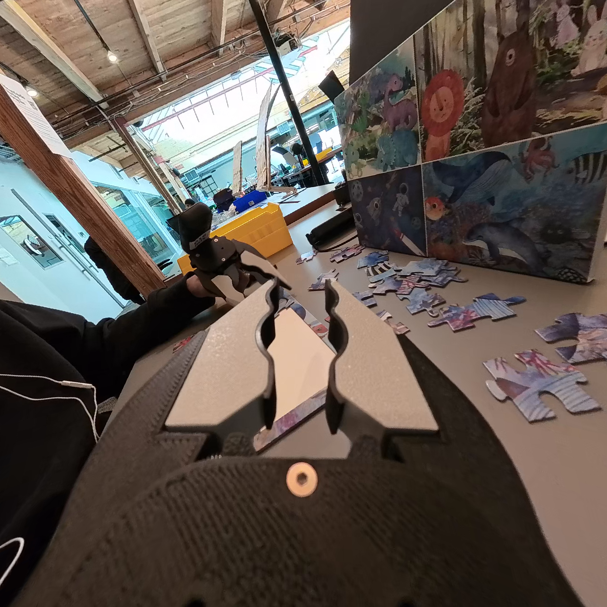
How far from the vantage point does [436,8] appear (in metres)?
0.26

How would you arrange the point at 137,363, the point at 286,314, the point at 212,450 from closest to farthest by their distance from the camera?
the point at 212,450 → the point at 286,314 → the point at 137,363

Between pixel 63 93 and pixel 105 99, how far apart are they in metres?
0.56

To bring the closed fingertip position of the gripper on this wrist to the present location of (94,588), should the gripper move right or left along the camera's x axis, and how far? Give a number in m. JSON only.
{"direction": "left", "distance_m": 0.031}

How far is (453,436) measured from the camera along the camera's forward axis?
0.201 feet

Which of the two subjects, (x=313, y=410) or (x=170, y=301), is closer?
(x=313, y=410)

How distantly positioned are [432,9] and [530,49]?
16.2 centimetres

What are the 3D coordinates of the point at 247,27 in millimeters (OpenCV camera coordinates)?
(-1079, -5284, 4868)

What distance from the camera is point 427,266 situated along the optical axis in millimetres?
309

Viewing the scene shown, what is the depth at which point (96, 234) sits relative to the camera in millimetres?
1699

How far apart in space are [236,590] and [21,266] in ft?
16.66

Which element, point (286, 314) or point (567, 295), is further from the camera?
point (286, 314)

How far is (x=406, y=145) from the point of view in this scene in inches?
11.49

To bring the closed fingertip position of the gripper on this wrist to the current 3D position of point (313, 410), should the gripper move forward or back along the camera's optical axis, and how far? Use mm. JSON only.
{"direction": "forward", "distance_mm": 57}

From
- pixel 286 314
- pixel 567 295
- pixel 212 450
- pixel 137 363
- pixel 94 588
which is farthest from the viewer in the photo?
pixel 137 363

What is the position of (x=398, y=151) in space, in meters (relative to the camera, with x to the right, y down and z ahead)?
(0.113, -0.181, 0.304)

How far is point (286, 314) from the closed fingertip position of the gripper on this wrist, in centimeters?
22.1

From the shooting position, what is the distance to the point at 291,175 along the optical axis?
14.613ft

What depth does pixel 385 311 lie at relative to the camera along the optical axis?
278mm

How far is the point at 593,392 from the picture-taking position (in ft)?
0.47

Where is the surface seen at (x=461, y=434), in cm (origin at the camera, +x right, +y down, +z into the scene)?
(3.8, 3.2, 6.2)

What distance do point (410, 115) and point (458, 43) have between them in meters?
0.07

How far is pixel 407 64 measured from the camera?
9.94 inches

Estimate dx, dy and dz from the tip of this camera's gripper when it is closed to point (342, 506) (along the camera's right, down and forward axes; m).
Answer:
(0.007, 0.051, -0.106)

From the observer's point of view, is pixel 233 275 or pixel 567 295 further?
pixel 233 275

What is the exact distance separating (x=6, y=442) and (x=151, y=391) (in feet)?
1.11

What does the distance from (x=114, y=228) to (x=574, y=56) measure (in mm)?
2150
